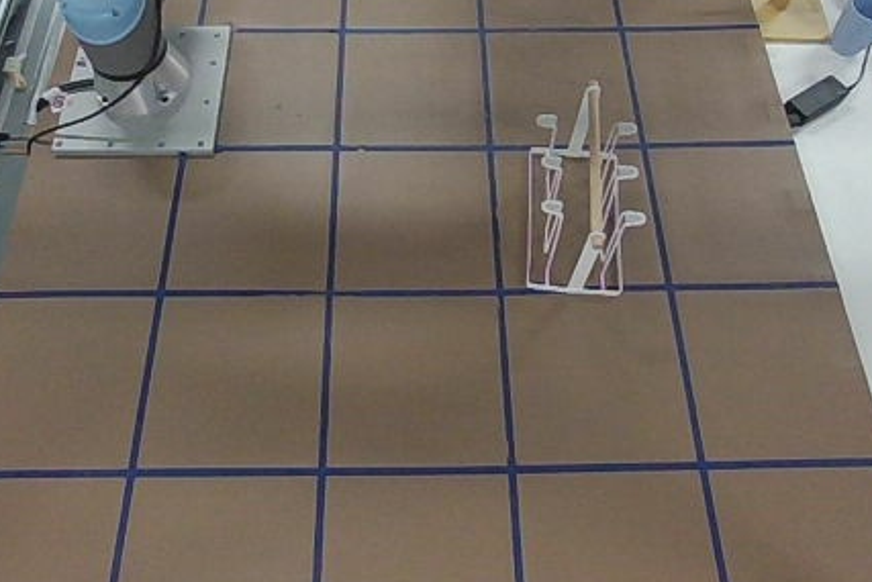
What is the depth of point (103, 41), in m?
1.048
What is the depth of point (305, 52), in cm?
127.5
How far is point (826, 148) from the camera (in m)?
1.265
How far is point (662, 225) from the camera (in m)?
1.112
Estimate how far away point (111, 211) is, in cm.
112.7
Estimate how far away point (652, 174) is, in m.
1.153
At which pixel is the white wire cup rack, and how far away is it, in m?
(570, 227), 1.105 m
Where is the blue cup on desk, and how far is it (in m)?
(868, 11), 1.310 m
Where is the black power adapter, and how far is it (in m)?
(832, 90), 1.301 m
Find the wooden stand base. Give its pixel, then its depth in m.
(793, 3), 1.395 m
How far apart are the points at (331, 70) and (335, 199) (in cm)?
24.4
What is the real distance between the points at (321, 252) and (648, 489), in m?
0.531
